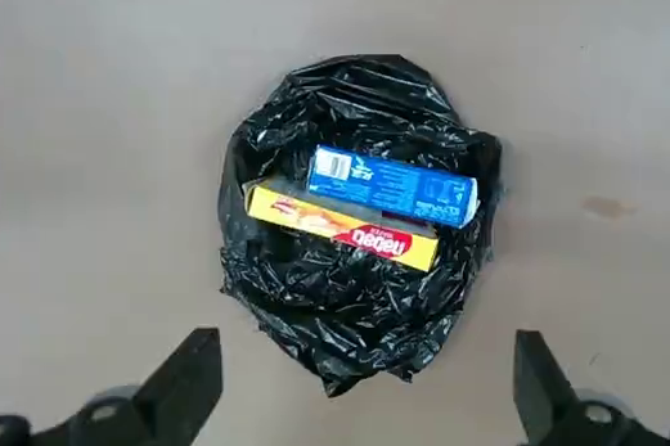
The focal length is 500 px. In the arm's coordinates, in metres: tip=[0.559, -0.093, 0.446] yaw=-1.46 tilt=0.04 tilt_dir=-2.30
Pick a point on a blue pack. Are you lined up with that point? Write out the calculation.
Blue pack: pixel (436, 196)
Going straight down, the gripper lands at: (385, 166)
Error right in the picture ≈ 0.057 m
Error up in the picture ≈ -0.033 m
Picture right, in the arm's axes = (cos(yaw), sin(yaw)) = (cos(-1.46), sin(-1.46)) = (0.111, -0.994)
Picture up, in the arm's axes = (-sin(yaw), cos(yaw)) = (0.994, 0.111)
Move = error right * picture right + error up * picture up = 0.057 * (0.111, -0.994) + (-0.033) * (0.994, 0.111) = (-0.026, -0.060) m
Target = tip + move = (0.559, -0.093) + (-0.026, -0.060) = (0.533, -0.153) m
Distance to move = sqrt((-0.026)^2 + (-0.060)^2) = 0.065 m
Lined up (within 0.02 m)? 0.065 >= 0.02, so no
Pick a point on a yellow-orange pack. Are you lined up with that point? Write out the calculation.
Yellow-orange pack: pixel (401, 240)
Going straight down, the gripper lands at: (385, 166)
Error right in the picture ≈ 0.017 m
Error up in the picture ≈ -0.074 m
Picture right, in the arm's axes = (cos(yaw), sin(yaw)) = (cos(-1.46), sin(-1.46)) = (0.111, -0.994)
Picture up, in the arm's axes = (-sin(yaw), cos(yaw)) = (0.994, 0.111)
Move = error right * picture right + error up * picture up = 0.017 * (0.111, -0.994) + (-0.074) * (0.994, 0.111) = (-0.072, -0.025) m
Target = tip + move = (0.559, -0.093) + (-0.072, -0.025) = (0.487, -0.118) m
Distance to move = sqrt((-0.072)^2 + (-0.025)^2) = 0.076 m
Lined up (within 0.02 m)? 0.076 >= 0.02, so no
